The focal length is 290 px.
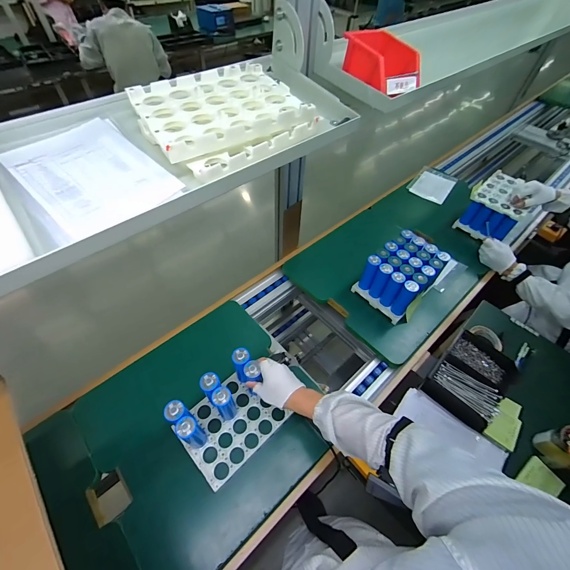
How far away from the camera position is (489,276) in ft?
3.50

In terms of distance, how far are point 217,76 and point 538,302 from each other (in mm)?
1118

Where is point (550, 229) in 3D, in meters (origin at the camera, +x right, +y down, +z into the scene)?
(1.091, -0.226, 1.204)

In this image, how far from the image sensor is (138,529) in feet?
1.99

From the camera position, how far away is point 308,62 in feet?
2.06

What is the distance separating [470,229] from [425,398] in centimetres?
72.5

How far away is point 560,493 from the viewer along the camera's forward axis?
0.66m

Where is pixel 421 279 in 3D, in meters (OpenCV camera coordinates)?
(0.382, -0.015, 0.823)

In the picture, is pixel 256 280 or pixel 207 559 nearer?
pixel 207 559

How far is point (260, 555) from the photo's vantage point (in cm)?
119.3

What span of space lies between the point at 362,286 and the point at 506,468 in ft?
1.88

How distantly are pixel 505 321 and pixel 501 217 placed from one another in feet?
1.21

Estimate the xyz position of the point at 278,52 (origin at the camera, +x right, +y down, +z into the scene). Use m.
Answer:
(-0.013, -0.466, 0.587)

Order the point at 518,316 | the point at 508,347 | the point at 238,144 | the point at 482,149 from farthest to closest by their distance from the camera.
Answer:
the point at 482,149, the point at 518,316, the point at 508,347, the point at 238,144

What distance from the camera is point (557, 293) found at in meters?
0.91

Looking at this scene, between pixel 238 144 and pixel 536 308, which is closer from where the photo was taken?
pixel 238 144

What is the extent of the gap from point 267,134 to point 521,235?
4.378 ft

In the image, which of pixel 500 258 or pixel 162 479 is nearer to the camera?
pixel 162 479

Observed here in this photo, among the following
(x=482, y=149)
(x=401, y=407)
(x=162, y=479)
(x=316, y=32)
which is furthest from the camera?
(x=482, y=149)

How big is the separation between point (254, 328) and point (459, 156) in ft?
5.44

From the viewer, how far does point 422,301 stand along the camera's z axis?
0.95 meters

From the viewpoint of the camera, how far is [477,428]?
739mm

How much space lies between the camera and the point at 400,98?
0.57m
